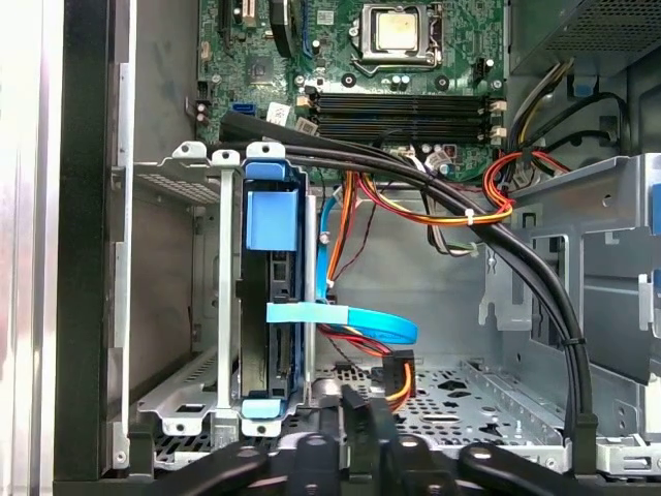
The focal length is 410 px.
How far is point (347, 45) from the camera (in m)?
0.327
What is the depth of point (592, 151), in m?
0.337
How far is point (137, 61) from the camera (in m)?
0.223
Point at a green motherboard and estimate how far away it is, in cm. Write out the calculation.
Location: (471, 23)
Opposite edges: (198, 71), (504, 71)
Apparent size = 504 − 198 = 306 px
Physical size ≈ 24.7 cm
Distance = focal length × physical size / apparent size = 410 × 24.7 / 306 = 33.1 cm
